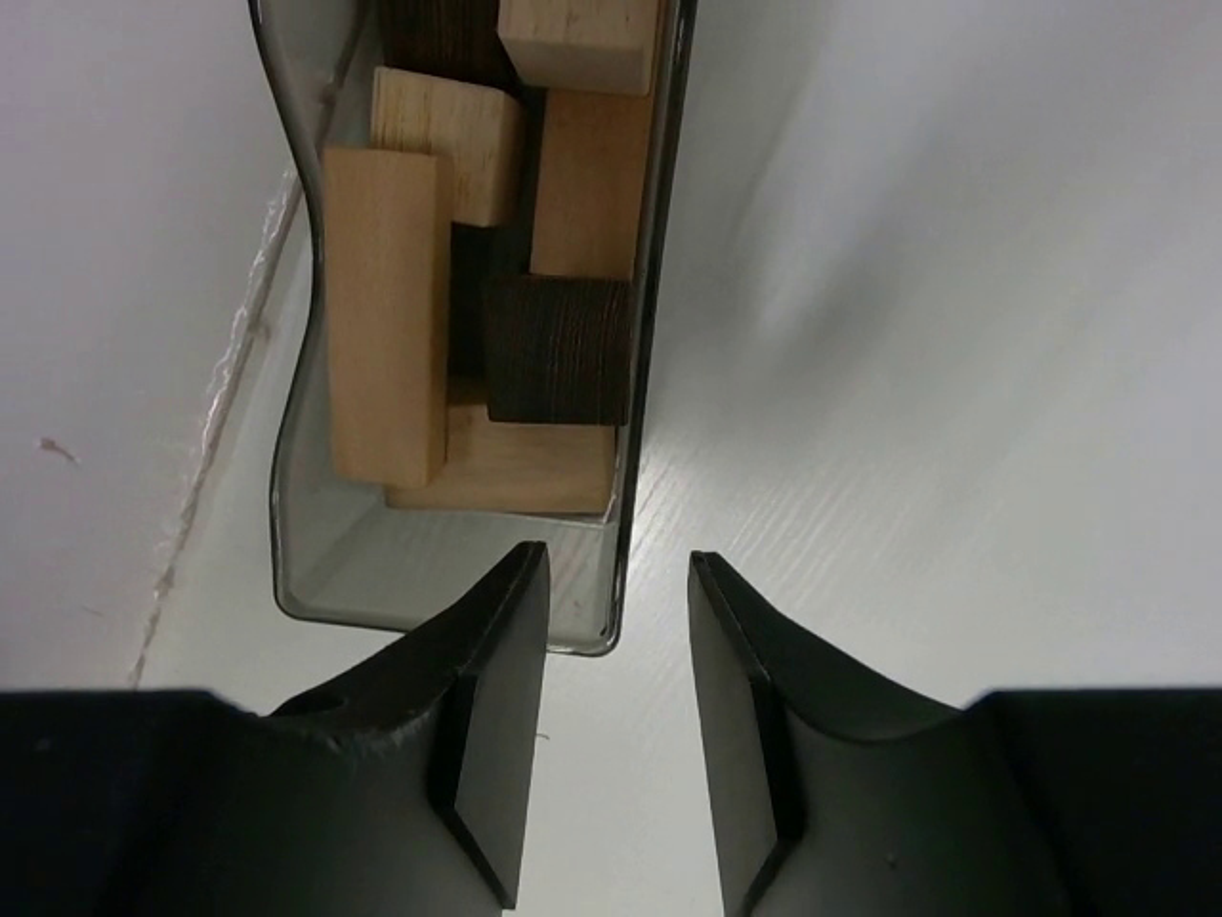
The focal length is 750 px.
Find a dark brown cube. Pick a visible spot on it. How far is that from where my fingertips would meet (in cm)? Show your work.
Where the fingertips would meet: at (610, 577), depth ≈ 14.9 cm
Dark brown cube: at (558, 333), depth ≈ 14.5 cm
Ahead = object depth - fingertip depth = 14.5 - 14.9 = -0.4 cm
Right of the fingertips ≈ -1.0 cm
Down from the fingertips ≈ -4.7 cm
Straight-line distance = sqrt(ahead^2 + right^2 + down^2) = sqrt((-0.4)^2 + (-1.0)^2 + (-4.7)^2) = 4.8 cm
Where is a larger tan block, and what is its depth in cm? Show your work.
Position in the image: (388, 201)
Edge pixels: (388, 151), (388, 484)
Size in pixels = 484 - 151 = 333 px
Physical size ≈ 7.0 cm
Distance from the camera = focal length * physical size / size in pixels = 750 * 7.0 / 333 = 15.8 cm
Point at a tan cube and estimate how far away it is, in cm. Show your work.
Position in the image: (592, 46)
Edge pixels: (505, 47), (653, 47)
Size in pixels = 653 - 505 = 148 px
Physical size ≈ 2.8 cm
Distance from the camera = focal length * physical size / size in pixels = 750 * 2.8 / 148 = 14.2 cm
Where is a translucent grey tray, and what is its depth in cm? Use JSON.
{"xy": [358, 562], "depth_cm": 17.9}
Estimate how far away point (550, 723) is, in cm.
25.1
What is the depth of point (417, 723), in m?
0.063
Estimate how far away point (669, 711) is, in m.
0.247
